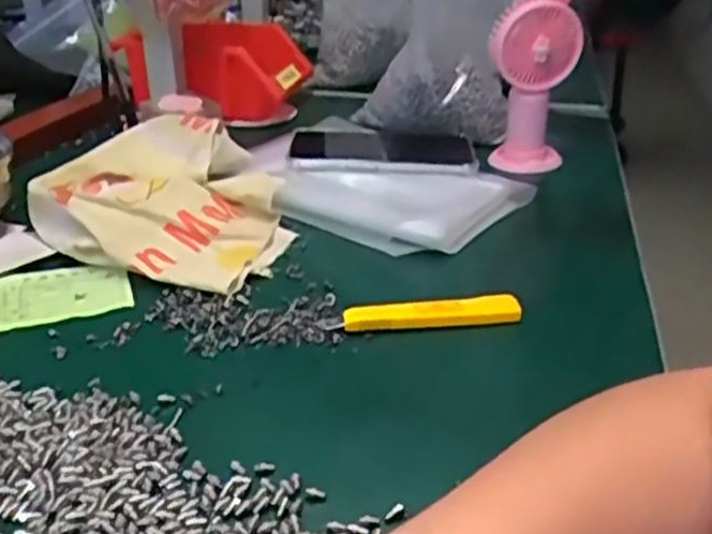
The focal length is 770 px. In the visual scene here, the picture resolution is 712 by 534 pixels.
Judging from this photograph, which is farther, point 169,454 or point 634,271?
point 634,271

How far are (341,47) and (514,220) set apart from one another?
1.524ft

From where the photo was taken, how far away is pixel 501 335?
50.6 centimetres

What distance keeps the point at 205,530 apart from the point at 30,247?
325mm

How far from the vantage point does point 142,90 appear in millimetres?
828

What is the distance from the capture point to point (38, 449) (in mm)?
394

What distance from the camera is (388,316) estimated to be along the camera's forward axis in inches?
19.59

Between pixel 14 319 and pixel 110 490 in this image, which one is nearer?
pixel 110 490

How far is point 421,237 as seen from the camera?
1.923ft

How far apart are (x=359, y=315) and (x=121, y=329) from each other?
15.7cm

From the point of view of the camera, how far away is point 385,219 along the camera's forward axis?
62.4 cm

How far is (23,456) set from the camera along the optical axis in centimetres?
39.1

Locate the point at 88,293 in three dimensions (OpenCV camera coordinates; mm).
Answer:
(-190, 19, 543)

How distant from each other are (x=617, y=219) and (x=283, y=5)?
0.694 meters

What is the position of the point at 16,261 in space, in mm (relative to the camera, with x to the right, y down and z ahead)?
(-255, -4, 574)

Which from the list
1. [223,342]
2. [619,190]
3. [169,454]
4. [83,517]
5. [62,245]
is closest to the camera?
[83,517]

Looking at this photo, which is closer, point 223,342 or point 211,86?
point 223,342

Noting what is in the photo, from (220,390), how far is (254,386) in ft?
0.071

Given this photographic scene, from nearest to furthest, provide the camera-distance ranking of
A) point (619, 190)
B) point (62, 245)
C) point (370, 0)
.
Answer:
point (62, 245), point (619, 190), point (370, 0)

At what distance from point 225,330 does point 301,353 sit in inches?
2.13

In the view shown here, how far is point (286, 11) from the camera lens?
1.156m

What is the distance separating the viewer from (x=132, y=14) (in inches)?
31.20

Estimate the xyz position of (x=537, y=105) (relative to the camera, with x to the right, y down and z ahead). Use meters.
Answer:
(0.175, -0.156, 0.744)
